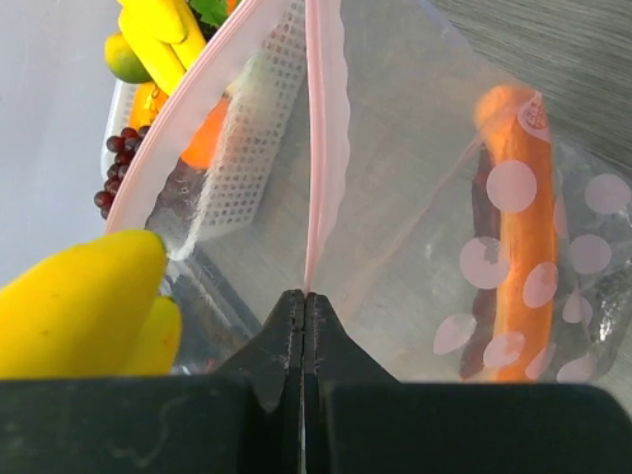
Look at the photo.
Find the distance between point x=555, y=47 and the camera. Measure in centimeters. About 36.1 centimeters.
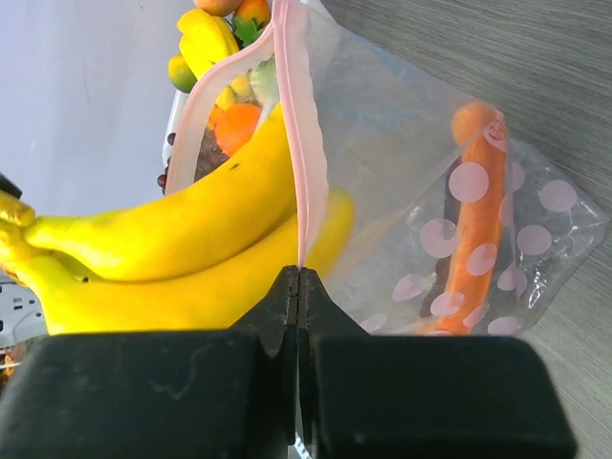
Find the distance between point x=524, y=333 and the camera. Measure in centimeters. About 33.5 centimeters.
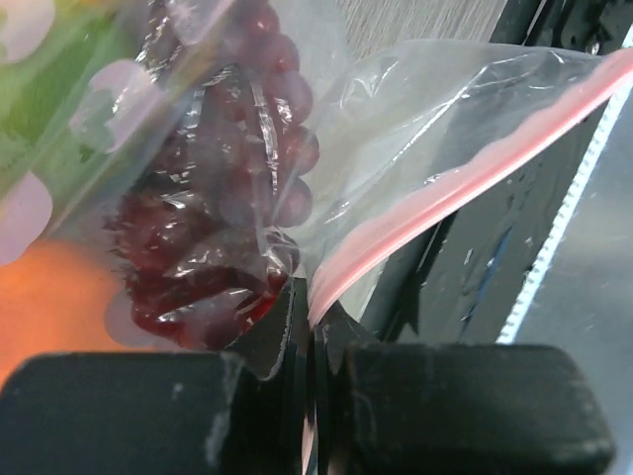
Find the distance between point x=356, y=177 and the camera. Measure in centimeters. About 23.9 centimeters.
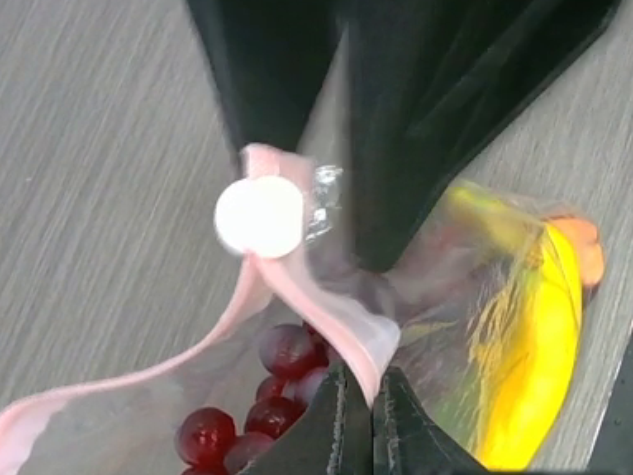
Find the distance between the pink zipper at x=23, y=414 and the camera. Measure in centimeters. About 18.1 centimeters.
